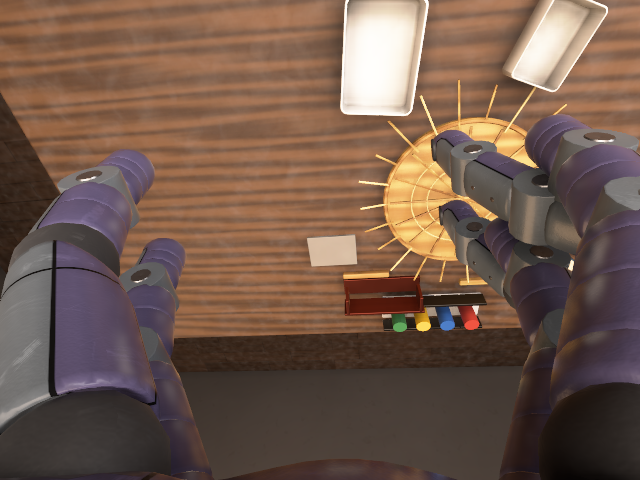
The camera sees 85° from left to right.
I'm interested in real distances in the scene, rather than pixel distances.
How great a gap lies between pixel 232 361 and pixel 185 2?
2.191m

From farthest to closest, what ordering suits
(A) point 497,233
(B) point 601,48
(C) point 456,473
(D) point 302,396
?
(D) point 302,396 > (C) point 456,473 > (B) point 601,48 > (A) point 497,233

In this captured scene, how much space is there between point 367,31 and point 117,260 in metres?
0.651

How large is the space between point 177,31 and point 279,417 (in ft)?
6.833

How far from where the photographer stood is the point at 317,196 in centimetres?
80.2

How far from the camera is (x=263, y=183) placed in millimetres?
792

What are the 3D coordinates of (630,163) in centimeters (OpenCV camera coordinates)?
(7.9, -1.9, 8.8)

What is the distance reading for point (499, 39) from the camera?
0.608 metres

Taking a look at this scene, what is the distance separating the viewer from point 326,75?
2.156ft

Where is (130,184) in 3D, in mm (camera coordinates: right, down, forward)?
(-69, -20, 127)

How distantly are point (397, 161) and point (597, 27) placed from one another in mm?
370

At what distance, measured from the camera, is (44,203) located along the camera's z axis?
68.70 inches

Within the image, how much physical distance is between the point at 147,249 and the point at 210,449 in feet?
7.453

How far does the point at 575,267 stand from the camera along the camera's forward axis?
2.80 inches

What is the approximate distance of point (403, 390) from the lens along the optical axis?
2.168 m

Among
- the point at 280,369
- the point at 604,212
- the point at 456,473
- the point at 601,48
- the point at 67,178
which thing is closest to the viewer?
the point at 604,212

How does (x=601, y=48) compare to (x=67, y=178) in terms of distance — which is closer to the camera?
(x=67, y=178)

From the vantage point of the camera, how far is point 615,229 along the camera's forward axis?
6.8 cm

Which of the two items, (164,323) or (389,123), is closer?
(164,323)

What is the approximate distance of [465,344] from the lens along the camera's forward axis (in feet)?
6.997

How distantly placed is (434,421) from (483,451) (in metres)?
0.271

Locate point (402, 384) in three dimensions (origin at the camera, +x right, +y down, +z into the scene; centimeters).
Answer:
(52.3, 91.6, 220.2)

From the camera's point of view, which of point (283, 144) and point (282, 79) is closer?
point (282, 79)
